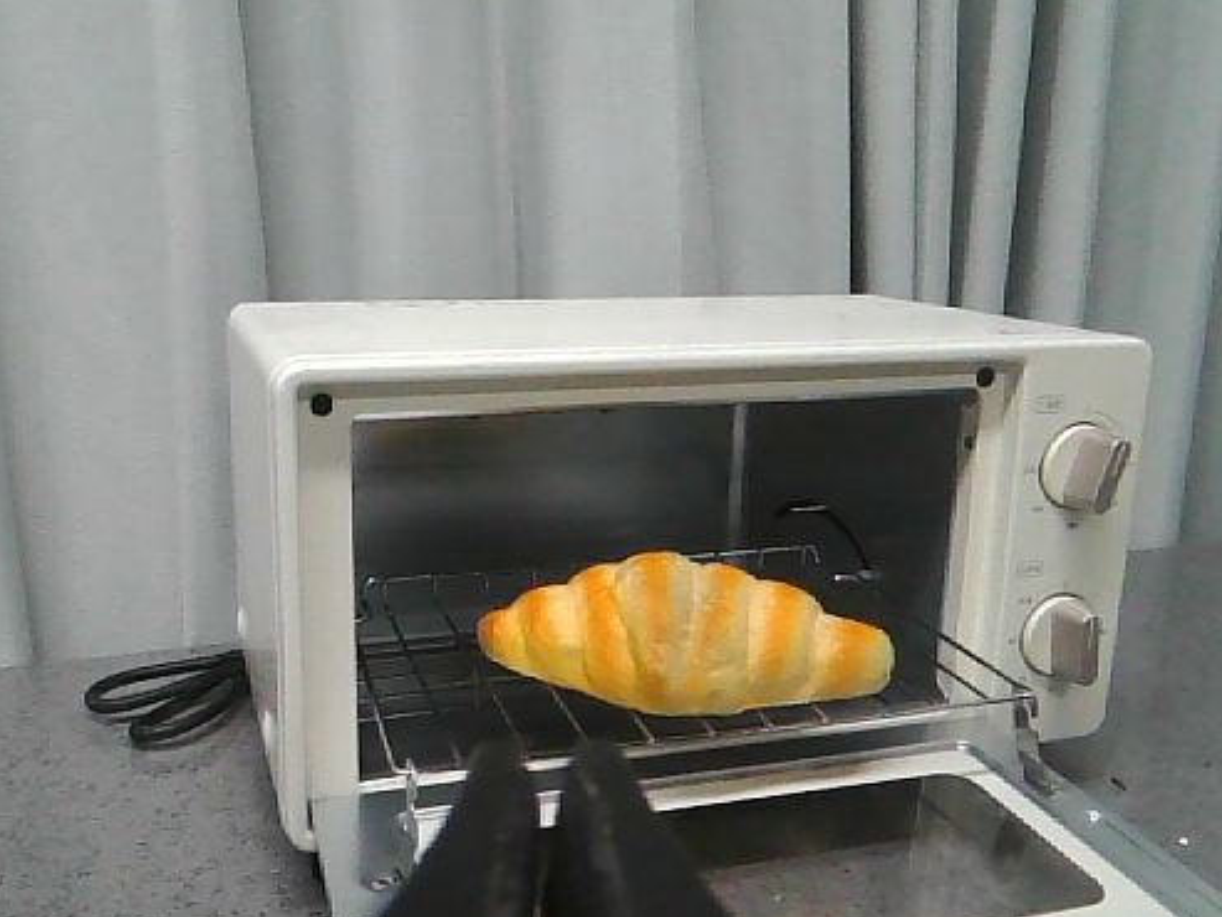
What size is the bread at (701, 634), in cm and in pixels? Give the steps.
True size ~ 15.9 cm
Edge pixels: (479, 626), (888, 641)
Size in the image = sqrt((888 - 479)**2 + (641 - 626)**2) = 409 px
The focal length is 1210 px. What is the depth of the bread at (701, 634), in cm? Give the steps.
Depth = focal length * true size / size in the image = 1210 * 15.9 / 409 = 47.0 cm
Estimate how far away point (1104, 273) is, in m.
0.902
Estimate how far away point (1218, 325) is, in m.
0.930
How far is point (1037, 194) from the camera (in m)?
0.870
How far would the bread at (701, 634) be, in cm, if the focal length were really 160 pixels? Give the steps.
Depth = focal length * true size / size in the image = 160 * 15.9 / 409 = 6.2 cm
